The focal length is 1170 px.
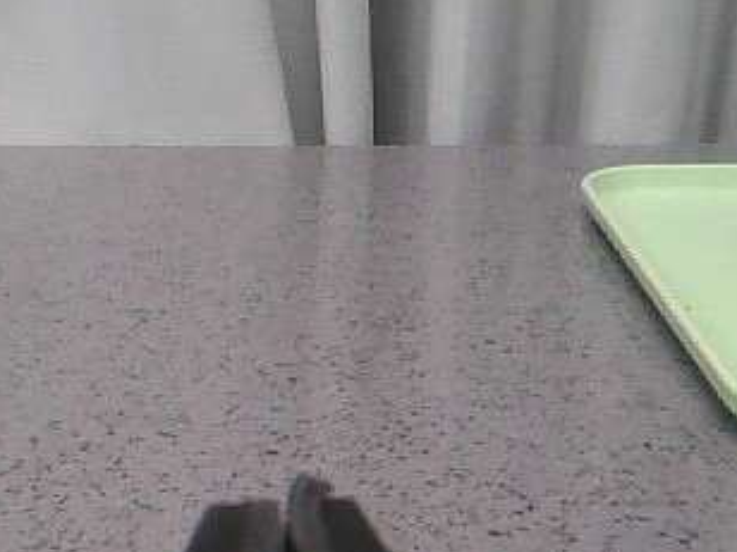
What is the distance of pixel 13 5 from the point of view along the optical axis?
2.040ft

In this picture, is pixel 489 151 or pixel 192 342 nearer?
pixel 192 342

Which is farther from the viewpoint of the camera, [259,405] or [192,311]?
[192,311]

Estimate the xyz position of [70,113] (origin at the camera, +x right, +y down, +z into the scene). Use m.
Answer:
(-0.165, -0.090, 0.644)

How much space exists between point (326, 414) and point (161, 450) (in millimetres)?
51

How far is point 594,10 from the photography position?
0.654 metres

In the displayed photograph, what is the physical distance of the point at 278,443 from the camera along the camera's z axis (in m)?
0.331

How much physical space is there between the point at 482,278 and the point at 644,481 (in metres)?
0.154

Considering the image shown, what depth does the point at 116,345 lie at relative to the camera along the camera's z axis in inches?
15.48

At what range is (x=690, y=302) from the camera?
43.1 cm

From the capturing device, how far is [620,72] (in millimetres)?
657

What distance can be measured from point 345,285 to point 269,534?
1.117 ft

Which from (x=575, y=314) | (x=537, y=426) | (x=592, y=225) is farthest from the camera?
(x=592, y=225)

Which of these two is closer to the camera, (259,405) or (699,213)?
(259,405)

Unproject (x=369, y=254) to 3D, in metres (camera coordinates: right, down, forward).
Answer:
(0.000, -0.009, 0.482)

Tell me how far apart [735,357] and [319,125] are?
33.2cm

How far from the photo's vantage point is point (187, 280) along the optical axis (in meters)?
0.453

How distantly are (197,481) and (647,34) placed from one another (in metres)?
0.432

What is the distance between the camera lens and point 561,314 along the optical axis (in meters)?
0.424

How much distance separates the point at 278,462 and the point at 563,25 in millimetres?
411

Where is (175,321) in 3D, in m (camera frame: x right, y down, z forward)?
(-0.069, 0.016, 0.414)

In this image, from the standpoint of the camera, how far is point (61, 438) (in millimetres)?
330

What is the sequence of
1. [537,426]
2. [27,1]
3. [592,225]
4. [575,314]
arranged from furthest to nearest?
1. [27,1]
2. [592,225]
3. [575,314]
4. [537,426]
